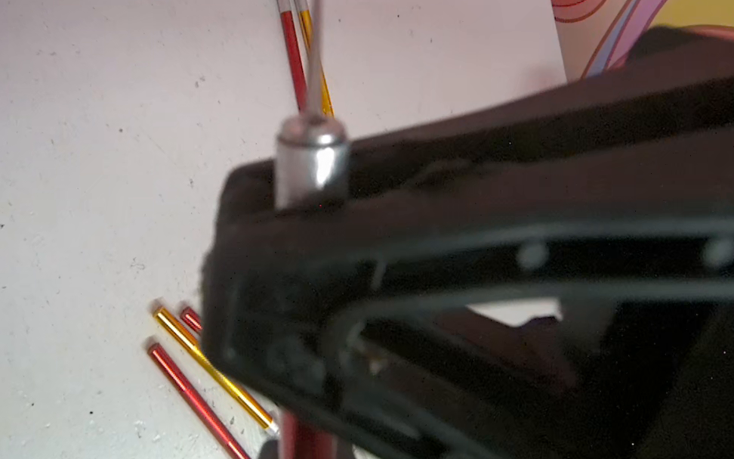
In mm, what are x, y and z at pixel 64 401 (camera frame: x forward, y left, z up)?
(226, 142, -75)

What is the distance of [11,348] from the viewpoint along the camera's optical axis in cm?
21.1

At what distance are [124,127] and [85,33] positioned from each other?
48 millimetres

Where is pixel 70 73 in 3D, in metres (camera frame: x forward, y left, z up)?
(0.230, 0.148, 0.073)

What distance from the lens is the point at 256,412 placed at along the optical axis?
293 millimetres

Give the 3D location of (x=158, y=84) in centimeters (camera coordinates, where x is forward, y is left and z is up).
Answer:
(26.3, 11.6, 7.5)

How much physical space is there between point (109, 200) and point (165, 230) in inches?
1.32

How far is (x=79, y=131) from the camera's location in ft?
0.77

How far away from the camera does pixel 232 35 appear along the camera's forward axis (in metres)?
0.30

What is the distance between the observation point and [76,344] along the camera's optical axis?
0.23m

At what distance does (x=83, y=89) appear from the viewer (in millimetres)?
235

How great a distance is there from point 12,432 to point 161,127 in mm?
152

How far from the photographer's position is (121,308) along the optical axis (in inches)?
9.67

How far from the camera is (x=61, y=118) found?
0.745ft

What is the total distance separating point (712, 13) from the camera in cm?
56.6

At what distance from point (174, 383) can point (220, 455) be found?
1.99 inches
